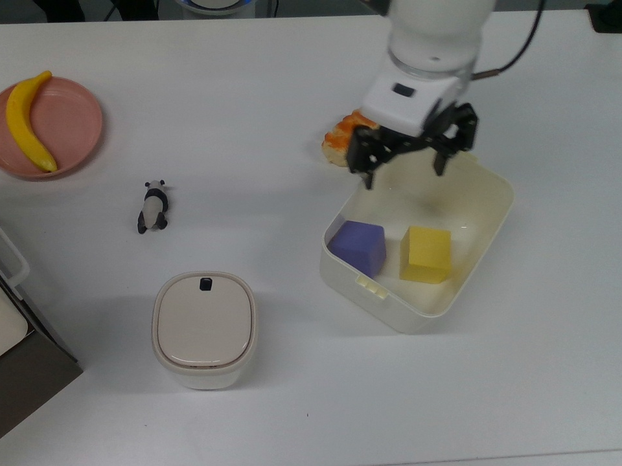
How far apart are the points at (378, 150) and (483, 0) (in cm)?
23.5
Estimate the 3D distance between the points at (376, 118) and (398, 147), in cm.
11.6
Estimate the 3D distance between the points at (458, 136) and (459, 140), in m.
0.007
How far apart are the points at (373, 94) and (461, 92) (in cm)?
9.4
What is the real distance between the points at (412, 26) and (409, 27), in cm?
0.5
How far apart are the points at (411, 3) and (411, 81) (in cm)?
7.8
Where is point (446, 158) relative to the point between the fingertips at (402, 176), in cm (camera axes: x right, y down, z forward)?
4.6, -1.9, -3.4
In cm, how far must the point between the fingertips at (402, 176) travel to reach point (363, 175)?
6.2
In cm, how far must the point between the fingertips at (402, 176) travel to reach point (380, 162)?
7.0
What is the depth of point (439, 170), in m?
0.737
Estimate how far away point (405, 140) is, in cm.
66.1
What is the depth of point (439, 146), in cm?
68.1
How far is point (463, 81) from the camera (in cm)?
56.1
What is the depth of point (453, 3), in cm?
47.7
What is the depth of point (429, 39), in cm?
51.4
